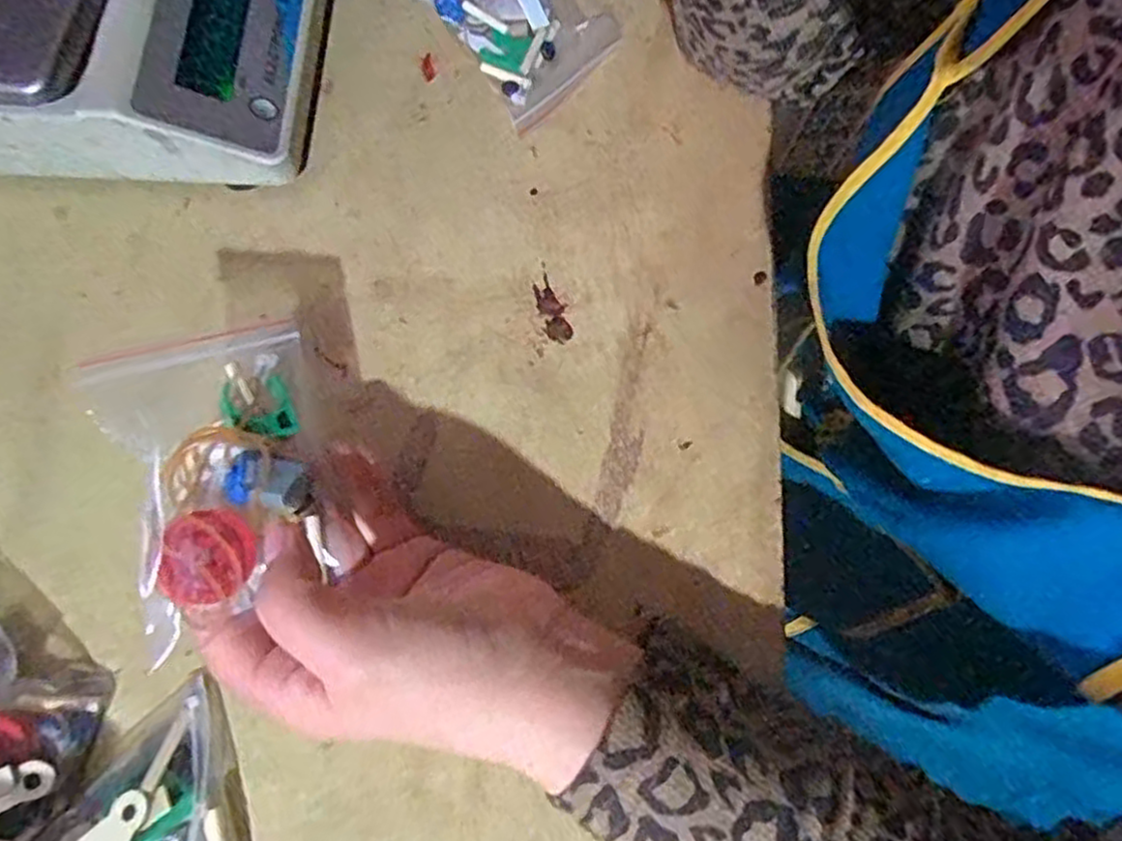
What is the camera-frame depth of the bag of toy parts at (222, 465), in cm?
27.0
